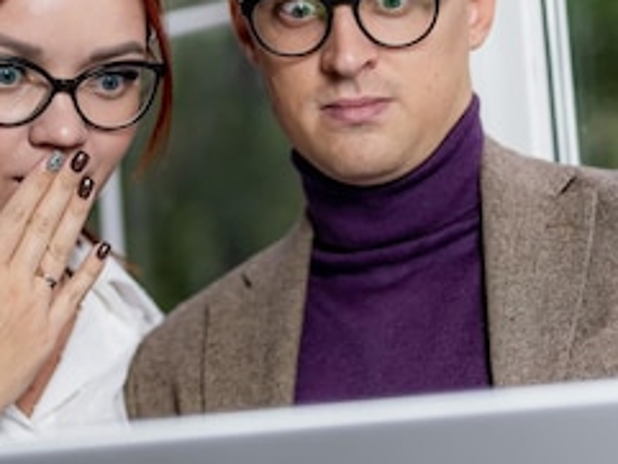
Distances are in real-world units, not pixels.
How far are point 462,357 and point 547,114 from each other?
36cm

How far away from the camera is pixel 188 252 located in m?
2.25

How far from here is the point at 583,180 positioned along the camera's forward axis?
67.8 inches

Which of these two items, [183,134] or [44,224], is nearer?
[44,224]

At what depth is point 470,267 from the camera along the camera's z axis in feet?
5.78

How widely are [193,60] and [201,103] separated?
0.05m

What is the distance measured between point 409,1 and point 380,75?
71mm

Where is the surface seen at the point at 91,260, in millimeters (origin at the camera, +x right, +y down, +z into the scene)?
(-195, 25, 1768)

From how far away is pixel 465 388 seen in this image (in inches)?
67.0

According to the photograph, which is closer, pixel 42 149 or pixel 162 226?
pixel 42 149

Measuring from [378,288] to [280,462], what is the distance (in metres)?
0.79

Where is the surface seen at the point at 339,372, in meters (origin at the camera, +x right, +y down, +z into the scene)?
(0.03, 0.13, 1.77)

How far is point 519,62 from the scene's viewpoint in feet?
6.44

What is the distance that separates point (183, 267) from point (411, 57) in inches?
25.0

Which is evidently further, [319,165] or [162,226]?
[162,226]

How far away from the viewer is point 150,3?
5.93ft

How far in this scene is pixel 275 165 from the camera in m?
2.19

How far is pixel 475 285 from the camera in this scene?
5.74ft

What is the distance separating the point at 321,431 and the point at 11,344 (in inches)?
28.7

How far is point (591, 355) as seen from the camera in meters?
1.62

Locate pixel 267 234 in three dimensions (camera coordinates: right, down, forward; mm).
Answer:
(-45, 3, 2192)
